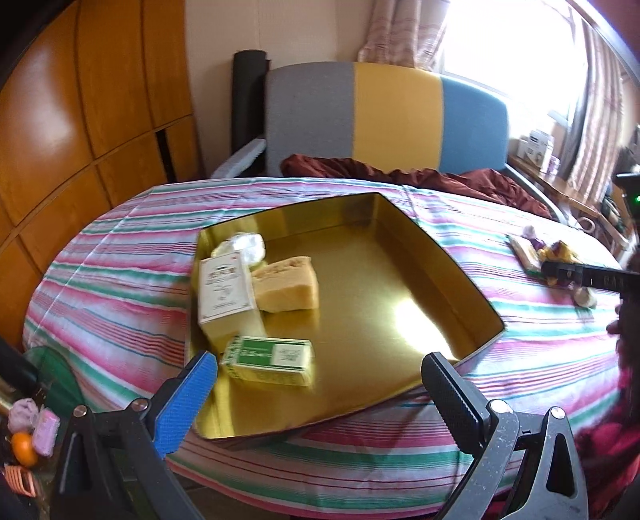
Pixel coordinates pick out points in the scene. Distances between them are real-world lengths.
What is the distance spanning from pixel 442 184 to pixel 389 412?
1.724 ft

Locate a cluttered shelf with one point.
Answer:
[536,148]

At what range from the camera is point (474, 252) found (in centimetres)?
34.1

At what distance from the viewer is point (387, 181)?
55.2 centimetres

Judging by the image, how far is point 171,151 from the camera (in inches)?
35.69

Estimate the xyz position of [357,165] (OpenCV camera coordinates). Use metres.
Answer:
(0.104, -0.302, 0.596)

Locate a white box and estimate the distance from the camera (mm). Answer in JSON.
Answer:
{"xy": [224, 291], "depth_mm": 224}

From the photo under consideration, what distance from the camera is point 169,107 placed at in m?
0.818

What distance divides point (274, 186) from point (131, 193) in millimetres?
718

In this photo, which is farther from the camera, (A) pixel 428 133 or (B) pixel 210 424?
(A) pixel 428 133

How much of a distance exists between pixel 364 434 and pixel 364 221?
0.313 meters

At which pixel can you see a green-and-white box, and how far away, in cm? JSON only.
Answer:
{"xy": [268, 360], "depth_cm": 19.1}

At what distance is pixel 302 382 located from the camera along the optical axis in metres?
0.197

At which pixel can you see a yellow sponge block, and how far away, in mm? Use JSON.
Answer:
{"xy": [288, 286], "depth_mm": 249}

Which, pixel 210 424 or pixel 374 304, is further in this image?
pixel 374 304

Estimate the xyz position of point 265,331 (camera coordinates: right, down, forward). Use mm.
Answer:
(-56, 55, 253)

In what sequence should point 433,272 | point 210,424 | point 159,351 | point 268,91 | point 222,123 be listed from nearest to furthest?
1. point 210,424
2. point 159,351
3. point 433,272
4. point 268,91
5. point 222,123

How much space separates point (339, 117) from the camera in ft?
2.793

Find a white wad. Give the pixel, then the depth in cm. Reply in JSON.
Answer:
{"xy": [250, 246], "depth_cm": 31.7}

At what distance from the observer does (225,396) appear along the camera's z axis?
0.200 m

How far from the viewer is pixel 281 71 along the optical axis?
30.37 inches

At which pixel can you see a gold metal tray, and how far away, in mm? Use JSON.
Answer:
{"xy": [400, 224], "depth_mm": 329}

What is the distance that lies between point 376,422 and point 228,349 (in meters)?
0.144
